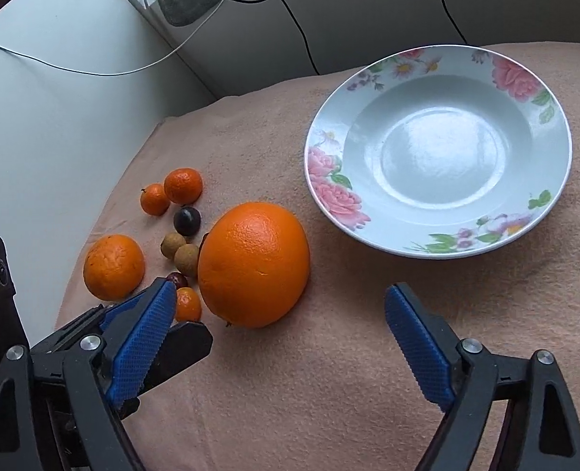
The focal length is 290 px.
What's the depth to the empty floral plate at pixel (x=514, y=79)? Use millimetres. 135mm
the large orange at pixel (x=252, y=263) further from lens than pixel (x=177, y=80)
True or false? False
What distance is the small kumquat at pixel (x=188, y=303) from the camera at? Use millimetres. 202mm
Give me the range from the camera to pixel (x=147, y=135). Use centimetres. 45.6cm
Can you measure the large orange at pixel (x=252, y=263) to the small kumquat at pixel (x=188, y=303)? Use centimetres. 8.6cm
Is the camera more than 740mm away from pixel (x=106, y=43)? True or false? False
